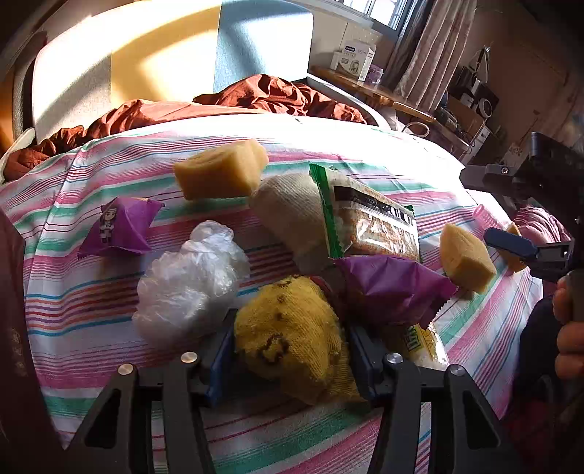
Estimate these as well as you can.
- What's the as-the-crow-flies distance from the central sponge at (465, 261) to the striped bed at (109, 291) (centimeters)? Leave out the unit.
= 29.6
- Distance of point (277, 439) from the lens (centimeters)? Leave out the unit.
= 9.0
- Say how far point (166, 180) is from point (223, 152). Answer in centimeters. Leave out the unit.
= 7.8
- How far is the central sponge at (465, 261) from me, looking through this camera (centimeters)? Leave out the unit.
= 16.9
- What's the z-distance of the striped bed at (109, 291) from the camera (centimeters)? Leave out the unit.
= 11.1
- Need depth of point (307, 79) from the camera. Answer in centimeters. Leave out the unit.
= 70.8
